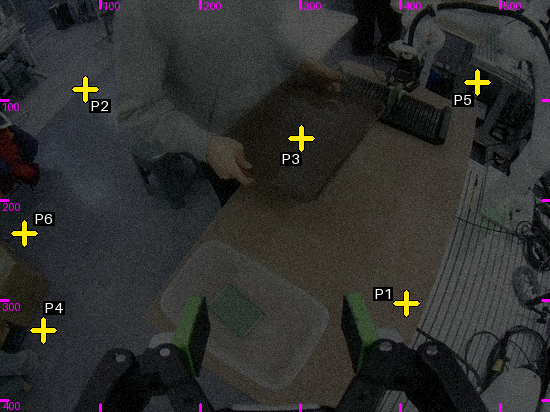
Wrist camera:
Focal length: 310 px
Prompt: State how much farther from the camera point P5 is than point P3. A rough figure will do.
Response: around 1.3m

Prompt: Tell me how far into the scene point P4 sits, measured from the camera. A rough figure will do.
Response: around 1.5m

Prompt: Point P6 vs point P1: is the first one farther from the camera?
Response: yep

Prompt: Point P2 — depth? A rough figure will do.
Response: around 2.7m

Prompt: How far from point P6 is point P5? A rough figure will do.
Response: around 3.9m

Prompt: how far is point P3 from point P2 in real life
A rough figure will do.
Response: around 3.1m

